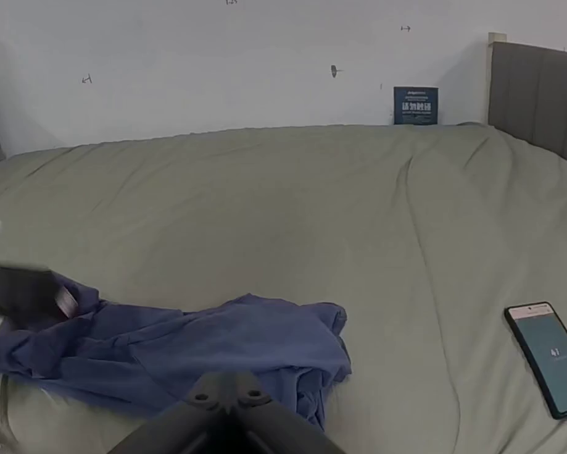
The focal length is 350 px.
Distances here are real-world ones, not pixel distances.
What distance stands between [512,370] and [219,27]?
1.27 metres

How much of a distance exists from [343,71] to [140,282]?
1047 millimetres

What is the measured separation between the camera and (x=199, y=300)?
0.44 m

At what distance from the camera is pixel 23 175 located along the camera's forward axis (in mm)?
965

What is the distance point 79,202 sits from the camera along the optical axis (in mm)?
734

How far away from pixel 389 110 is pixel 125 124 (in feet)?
3.42

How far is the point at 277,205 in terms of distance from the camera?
653 millimetres

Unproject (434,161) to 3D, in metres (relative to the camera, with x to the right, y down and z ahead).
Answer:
(0.366, -0.154, 0.796)

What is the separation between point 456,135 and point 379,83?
374mm

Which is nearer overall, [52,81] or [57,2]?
[57,2]

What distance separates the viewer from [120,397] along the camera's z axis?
0.955ft

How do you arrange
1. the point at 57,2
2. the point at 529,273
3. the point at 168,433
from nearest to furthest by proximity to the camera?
the point at 168,433, the point at 529,273, the point at 57,2

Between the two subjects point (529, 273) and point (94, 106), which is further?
point (94, 106)

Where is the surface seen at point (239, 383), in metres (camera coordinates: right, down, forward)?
(-0.012, 0.047, 0.099)

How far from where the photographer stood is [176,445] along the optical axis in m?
0.07

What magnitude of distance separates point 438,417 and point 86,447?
0.34 metres

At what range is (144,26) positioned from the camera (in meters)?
1.10

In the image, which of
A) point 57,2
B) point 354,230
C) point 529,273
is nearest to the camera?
point 529,273

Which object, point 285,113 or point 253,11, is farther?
point 285,113

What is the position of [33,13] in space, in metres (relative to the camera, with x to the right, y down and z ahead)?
(-1.016, -0.924, 1.039)

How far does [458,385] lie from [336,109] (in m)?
1.11

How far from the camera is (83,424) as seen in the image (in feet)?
0.90

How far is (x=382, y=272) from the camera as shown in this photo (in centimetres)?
47.7
